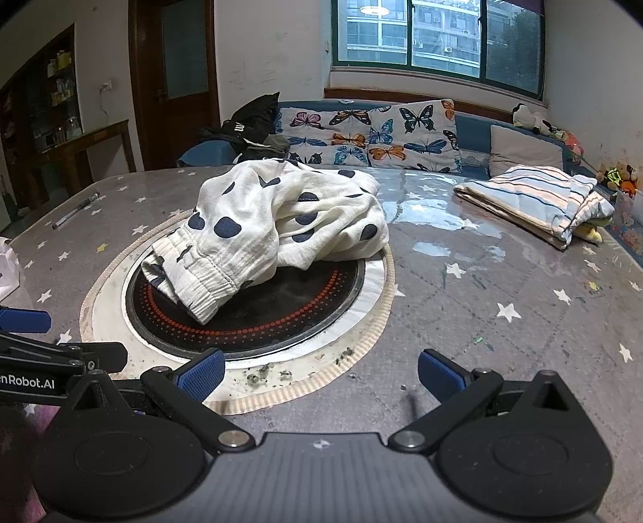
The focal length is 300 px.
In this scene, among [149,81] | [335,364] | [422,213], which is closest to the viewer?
[335,364]

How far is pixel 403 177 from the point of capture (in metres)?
0.502

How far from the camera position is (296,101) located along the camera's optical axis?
5.948ft

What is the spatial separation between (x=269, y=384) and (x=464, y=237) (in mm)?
275

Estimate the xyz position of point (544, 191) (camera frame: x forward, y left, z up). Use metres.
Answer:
(0.347, -0.330, 0.109)

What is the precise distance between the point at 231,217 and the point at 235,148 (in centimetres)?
146.2

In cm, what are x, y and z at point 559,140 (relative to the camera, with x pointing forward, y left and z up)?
(158.7, -177.4, 94.2)

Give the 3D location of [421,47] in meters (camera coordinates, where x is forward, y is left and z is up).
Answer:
(2.121, -0.906, 1.965)

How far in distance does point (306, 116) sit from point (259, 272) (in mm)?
1794

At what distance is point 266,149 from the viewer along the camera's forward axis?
150.5 cm

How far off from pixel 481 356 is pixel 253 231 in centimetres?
19.5

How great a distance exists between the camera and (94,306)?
0.765 ft

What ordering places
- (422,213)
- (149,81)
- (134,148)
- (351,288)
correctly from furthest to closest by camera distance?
(134,148)
(149,81)
(422,213)
(351,288)

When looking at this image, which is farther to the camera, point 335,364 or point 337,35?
point 337,35

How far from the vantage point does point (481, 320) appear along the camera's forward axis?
0.215 meters

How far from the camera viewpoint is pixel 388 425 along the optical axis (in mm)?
149

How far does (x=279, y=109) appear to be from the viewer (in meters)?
1.815

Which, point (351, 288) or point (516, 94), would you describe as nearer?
point (351, 288)

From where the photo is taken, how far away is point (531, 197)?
353 millimetres

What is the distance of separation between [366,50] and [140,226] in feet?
8.948

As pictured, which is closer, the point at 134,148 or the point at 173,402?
the point at 173,402

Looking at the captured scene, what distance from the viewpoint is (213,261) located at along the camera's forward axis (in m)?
0.221

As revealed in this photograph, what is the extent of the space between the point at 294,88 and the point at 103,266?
2.069 m
